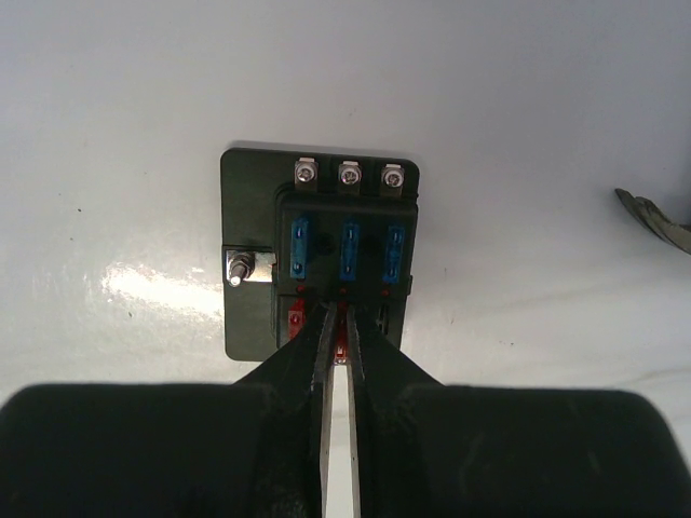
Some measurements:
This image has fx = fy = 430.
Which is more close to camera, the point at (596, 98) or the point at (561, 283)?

the point at (596, 98)

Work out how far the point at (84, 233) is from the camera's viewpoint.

approximately 6.1 inches

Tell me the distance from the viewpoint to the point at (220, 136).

approximately 5.7 inches

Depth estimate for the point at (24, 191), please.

approximately 5.8 inches

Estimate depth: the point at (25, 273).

approximately 6.2 inches

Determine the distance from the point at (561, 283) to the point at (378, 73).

approximately 4.3 inches

